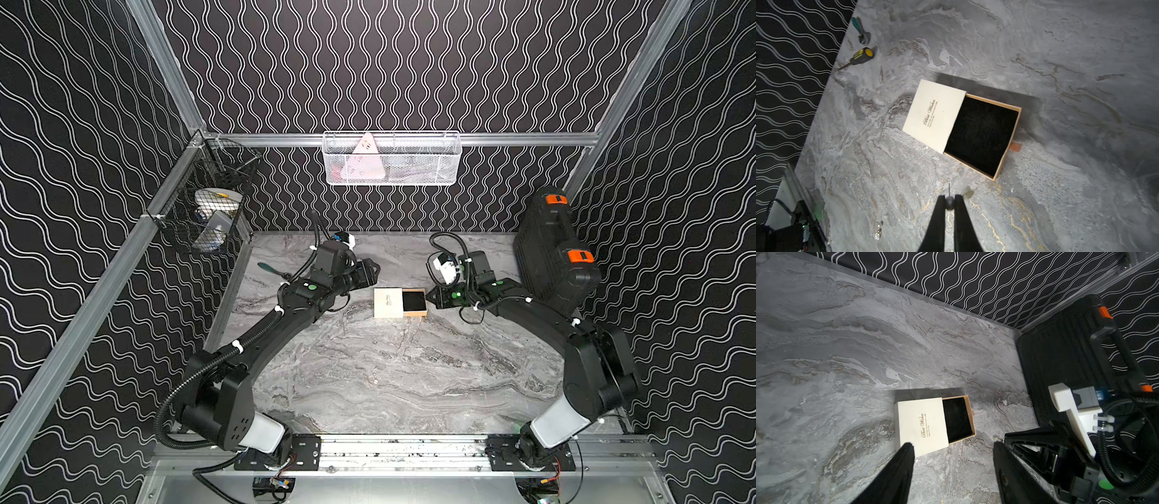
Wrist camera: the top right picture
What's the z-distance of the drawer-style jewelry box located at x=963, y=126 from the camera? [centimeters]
Around 20.9 cm

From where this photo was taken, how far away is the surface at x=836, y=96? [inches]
Around 17.5 in

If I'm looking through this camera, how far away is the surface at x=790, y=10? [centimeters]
Around 44.1 cm

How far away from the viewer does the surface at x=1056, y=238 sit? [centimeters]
Around 15.7 cm

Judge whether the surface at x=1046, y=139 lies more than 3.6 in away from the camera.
Yes

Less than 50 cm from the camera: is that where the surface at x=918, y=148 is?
Yes

